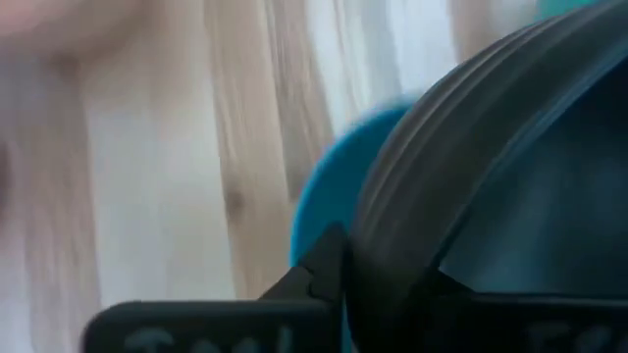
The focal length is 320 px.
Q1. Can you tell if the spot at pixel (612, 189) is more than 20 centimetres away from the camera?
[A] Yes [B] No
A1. [B] No

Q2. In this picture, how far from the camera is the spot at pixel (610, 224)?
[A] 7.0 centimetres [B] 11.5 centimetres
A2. [B] 11.5 centimetres

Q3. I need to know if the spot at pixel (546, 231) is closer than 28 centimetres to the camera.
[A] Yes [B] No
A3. [A] Yes

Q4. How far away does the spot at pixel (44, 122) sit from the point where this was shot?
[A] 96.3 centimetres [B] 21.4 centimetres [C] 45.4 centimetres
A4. [B] 21.4 centimetres

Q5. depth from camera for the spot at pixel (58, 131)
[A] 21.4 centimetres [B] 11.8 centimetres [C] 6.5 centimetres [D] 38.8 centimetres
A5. [A] 21.4 centimetres

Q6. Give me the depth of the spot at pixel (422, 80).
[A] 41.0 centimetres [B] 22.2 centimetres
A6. [B] 22.2 centimetres

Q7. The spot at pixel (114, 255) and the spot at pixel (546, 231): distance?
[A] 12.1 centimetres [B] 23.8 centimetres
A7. [B] 23.8 centimetres

